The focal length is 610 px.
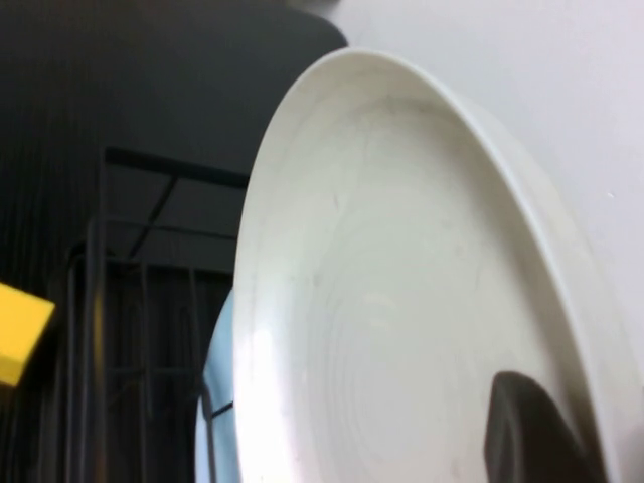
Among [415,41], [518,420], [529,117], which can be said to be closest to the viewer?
[518,420]

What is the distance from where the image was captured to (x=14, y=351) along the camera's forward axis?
0.306 meters

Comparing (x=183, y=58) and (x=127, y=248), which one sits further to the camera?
(x=183, y=58)

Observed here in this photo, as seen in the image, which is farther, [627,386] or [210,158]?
[210,158]

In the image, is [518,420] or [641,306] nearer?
[518,420]

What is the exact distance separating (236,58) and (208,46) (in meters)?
0.025

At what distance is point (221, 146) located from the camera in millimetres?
459

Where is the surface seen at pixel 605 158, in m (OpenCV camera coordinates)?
(0.174, -0.059, 0.375)

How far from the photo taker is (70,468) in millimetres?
307

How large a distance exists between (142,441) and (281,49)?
0.363m

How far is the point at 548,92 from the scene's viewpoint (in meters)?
0.414

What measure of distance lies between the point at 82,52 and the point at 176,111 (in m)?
0.075

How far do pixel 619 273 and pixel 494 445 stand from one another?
29.0cm

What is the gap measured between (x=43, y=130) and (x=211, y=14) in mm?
199

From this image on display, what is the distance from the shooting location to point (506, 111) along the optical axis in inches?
17.54

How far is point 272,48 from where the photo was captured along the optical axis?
541mm

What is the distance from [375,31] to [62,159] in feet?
1.092

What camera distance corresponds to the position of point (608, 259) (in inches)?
14.56

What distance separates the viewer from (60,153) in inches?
15.48

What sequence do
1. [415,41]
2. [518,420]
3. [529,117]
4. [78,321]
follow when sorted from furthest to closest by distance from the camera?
[415,41], [529,117], [78,321], [518,420]

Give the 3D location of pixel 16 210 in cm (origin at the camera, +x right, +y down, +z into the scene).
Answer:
(-17.8, -2.6, 36.1)

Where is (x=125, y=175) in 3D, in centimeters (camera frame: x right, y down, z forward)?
(-13.0, -5.3, 40.8)

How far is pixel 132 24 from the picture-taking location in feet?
1.556
